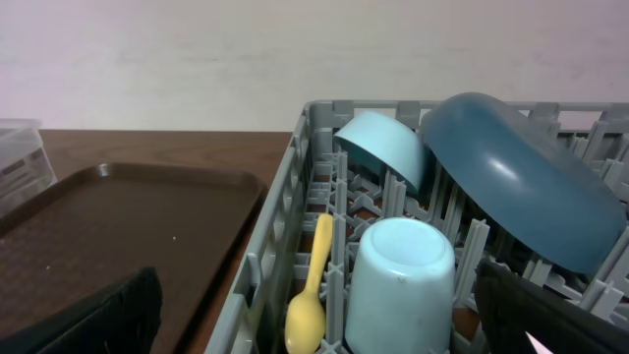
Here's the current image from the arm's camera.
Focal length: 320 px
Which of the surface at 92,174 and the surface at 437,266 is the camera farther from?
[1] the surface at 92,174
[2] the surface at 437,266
1
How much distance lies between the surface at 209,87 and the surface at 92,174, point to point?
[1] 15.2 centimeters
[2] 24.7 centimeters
2
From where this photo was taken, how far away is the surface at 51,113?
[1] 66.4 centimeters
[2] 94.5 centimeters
1
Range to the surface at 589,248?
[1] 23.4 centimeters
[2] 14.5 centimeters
1
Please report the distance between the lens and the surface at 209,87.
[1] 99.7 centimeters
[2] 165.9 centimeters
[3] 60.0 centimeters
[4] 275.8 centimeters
3
